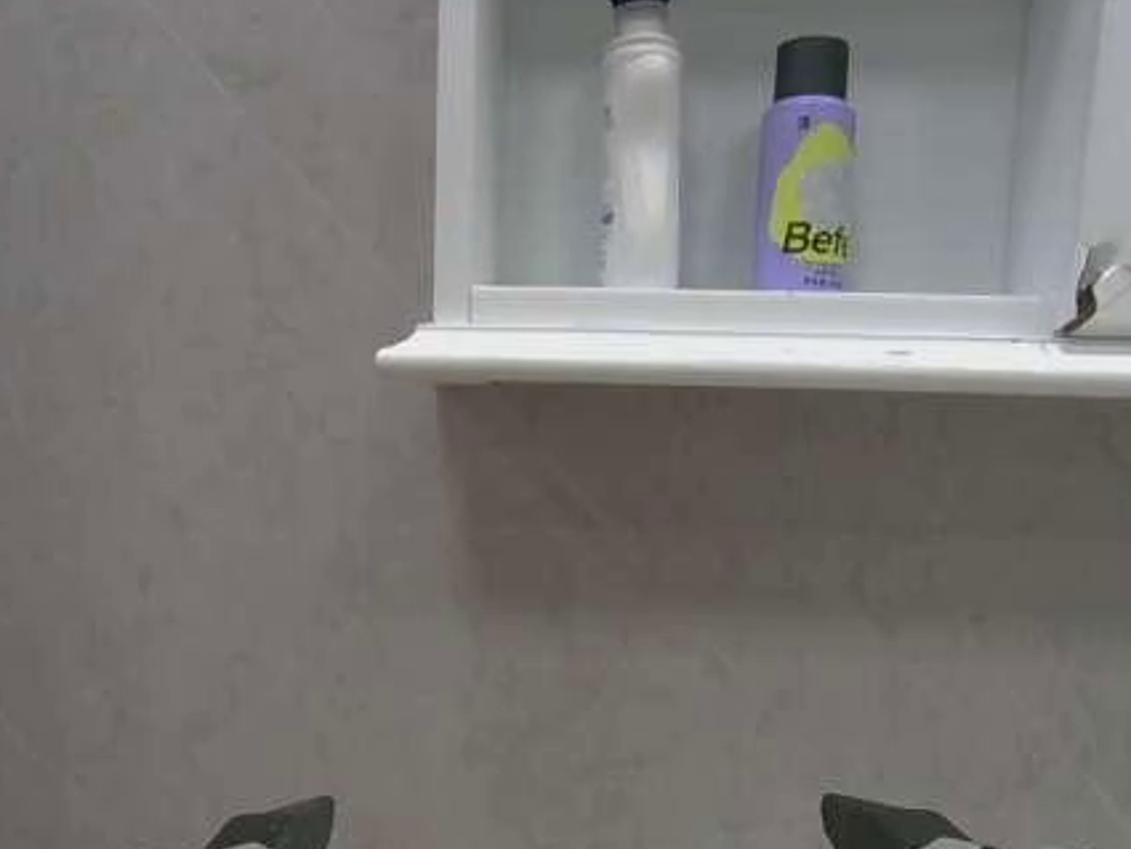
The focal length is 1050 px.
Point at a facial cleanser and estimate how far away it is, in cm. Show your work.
Position in the image: (640, 129)
Endpoints: (605, 143), (679, 143)
Apparent size = 679 - 605 = 74 px
Actual size ≈ 3.5 cm
Depth = focal length × actual size / apparent size = 1050 × 3.5 / 74 = 49.7 cm
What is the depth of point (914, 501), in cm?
55.4
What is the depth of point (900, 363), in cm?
43.3
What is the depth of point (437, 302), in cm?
47.9
